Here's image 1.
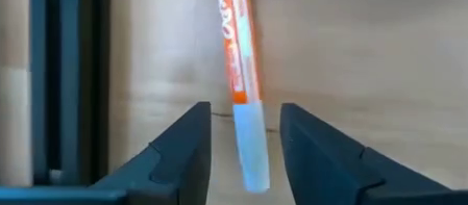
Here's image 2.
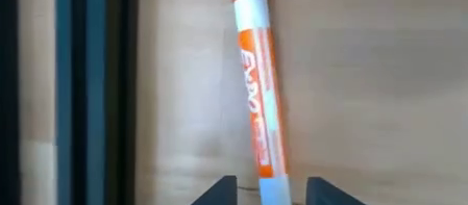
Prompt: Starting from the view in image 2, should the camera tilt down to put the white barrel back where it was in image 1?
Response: yes

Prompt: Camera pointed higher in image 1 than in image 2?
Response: no

